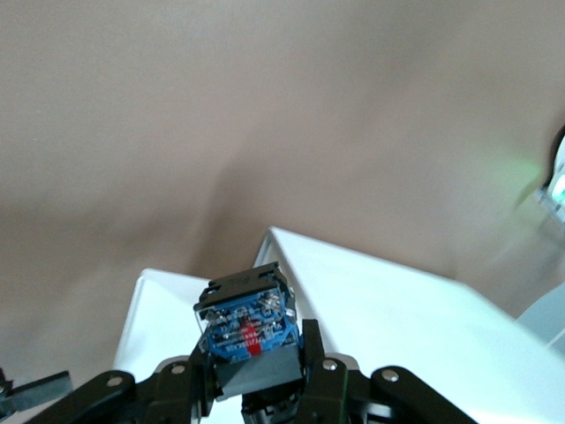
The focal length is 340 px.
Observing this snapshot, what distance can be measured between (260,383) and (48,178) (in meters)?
0.362

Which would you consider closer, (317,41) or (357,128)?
(317,41)

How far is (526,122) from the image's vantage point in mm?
490

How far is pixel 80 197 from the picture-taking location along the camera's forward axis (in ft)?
1.260

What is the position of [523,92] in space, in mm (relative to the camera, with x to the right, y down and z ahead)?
(331, -168, 469)

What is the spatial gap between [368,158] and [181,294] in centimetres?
29.7

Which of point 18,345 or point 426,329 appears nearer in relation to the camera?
point 426,329

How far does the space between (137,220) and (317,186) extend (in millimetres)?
227

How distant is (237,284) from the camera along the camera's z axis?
139 mm

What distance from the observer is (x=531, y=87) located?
47.0 centimetres

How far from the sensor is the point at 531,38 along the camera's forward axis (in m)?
0.442

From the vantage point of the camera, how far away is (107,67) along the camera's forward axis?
34.4cm

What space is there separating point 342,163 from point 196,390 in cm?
36.9

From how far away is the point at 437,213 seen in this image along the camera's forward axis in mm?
511

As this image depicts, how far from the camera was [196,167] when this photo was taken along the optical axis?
40.2cm

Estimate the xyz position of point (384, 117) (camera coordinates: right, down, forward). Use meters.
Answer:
(0.127, -0.122, 0.434)

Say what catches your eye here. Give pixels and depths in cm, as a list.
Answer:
- red button [253,343]: 12.5 cm
